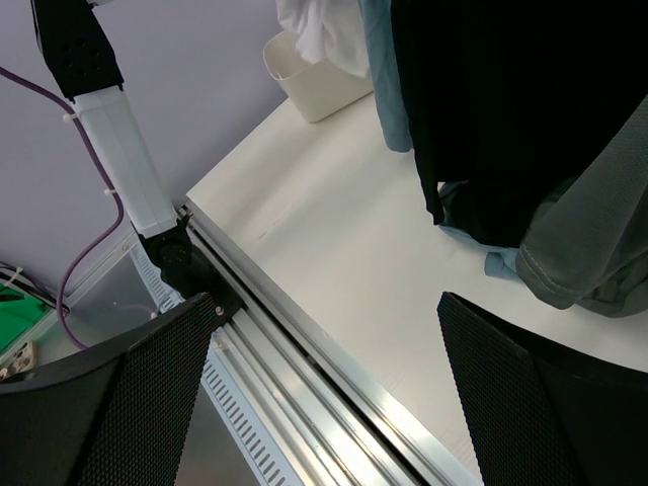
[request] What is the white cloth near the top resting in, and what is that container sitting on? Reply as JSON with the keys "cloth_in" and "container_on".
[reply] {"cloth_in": "off-white bin", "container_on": "white tabletop"}
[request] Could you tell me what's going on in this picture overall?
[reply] This is a tilted view of a robot workspace, with two dark, textured gripper fingers reaching in from the bottom. A white tabletop edged with metal rails holds a pile of dark, grey and blue fabric and a pale bin. On the left, a black and white arm-like structure with a purple cable stands near a plain wall.
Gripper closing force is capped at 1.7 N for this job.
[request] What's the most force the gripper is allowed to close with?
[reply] 1.7 N
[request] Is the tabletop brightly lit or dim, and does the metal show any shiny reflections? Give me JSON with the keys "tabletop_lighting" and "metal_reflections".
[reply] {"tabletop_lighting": "bright", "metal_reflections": true}
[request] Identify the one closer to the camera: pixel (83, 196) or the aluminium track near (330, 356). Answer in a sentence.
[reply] The aluminium track near (330, 356) is closer to the camera.
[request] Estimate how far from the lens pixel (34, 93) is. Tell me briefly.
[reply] Roughly 65.8cm from the viewpoint.
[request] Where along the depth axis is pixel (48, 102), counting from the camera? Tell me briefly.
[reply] 67.4cm or so.
